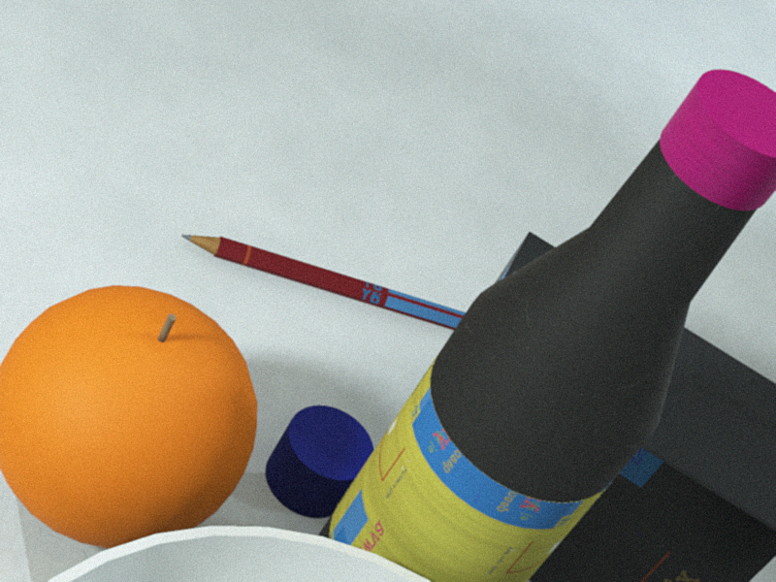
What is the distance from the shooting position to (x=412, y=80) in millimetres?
726

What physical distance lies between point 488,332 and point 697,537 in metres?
0.15

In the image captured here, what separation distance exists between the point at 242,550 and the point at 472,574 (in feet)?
0.22

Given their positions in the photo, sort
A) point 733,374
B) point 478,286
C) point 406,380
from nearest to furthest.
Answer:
point 733,374 → point 406,380 → point 478,286

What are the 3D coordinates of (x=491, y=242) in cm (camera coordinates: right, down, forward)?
(4.5, -2.1, 66.8)

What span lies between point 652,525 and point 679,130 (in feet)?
0.63

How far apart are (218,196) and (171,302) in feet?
0.51

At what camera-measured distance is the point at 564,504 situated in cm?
41.5

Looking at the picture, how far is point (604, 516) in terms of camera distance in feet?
1.69

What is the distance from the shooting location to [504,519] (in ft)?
1.37

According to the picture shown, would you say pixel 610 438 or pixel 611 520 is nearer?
pixel 610 438

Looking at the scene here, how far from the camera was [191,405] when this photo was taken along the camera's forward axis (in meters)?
0.44

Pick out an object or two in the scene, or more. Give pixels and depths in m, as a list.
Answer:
- bottle (564, 359): 0.387 m
- pencil (328, 280): 0.599 m

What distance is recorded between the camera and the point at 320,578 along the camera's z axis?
43.2 cm

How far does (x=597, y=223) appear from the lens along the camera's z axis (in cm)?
38.4

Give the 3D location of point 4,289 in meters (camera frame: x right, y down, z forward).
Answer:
(-0.135, -0.001, 0.539)

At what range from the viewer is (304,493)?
20.35 inches

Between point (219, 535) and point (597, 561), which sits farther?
point (597, 561)
